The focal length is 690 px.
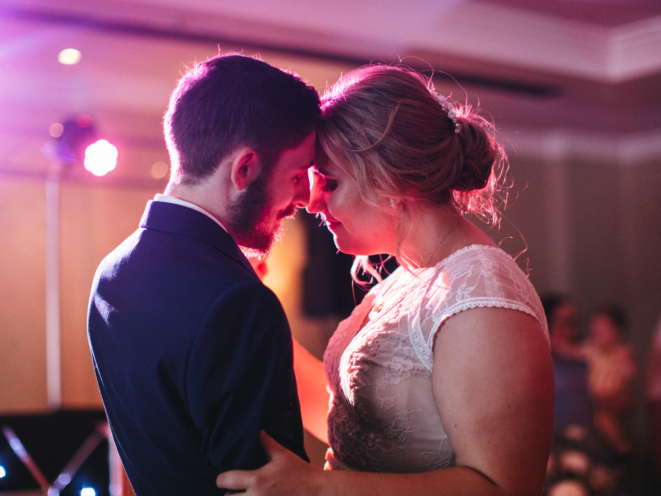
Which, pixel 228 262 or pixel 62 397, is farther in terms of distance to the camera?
pixel 62 397

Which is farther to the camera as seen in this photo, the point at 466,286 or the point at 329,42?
the point at 329,42

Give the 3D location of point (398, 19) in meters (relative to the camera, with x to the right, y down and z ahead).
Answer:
(0.37, -1.24, 3.78)

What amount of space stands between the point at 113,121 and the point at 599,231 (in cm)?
433

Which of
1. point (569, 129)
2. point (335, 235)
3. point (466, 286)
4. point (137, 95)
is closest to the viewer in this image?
point (466, 286)

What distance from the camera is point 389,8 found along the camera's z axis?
12.3ft

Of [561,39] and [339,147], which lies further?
[561,39]

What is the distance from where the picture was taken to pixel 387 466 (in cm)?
135

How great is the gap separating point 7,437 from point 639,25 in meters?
4.17

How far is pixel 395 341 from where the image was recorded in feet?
4.42

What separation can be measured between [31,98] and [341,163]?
341cm

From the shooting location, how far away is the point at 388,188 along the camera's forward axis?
1.37 metres

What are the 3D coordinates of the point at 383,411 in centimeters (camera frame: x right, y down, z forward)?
(10, 31, 133)

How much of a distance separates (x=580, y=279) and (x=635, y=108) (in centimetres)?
156

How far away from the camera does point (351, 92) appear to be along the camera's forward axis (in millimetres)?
1393

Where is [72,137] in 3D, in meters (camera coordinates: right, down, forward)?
(-1.16, -0.50, 3.12)

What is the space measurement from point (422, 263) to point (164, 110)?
3518 millimetres

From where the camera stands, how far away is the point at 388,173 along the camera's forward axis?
53.1 inches

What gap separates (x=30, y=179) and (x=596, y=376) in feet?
12.9

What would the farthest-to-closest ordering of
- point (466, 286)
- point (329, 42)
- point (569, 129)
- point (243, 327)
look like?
point (569, 129) → point (329, 42) → point (466, 286) → point (243, 327)

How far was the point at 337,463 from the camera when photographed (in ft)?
4.91

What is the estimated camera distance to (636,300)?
6.49 meters

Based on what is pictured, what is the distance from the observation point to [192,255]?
3.46 feet
